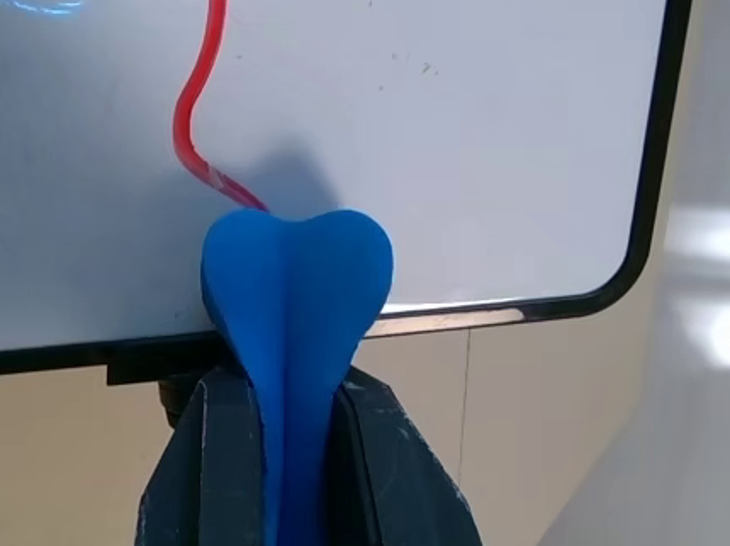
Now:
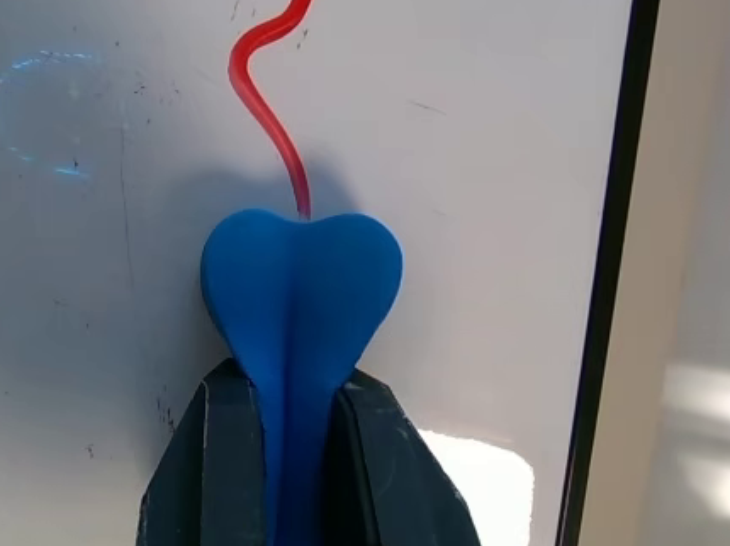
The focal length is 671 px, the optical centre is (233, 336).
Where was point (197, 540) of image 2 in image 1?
on the gripper
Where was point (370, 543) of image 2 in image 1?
on the gripper
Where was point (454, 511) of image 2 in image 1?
on the gripper
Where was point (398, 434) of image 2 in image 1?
on the gripper
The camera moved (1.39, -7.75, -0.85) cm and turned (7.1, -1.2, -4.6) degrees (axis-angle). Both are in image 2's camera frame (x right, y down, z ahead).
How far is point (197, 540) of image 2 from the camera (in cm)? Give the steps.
Match in image 1: it moves with the camera, so can't triangulate
Estimated depth ≈ 7.8 cm
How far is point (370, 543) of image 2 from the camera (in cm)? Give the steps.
Match in image 1: it moves with the camera, so can't triangulate
Estimated depth ≈ 8.0 cm
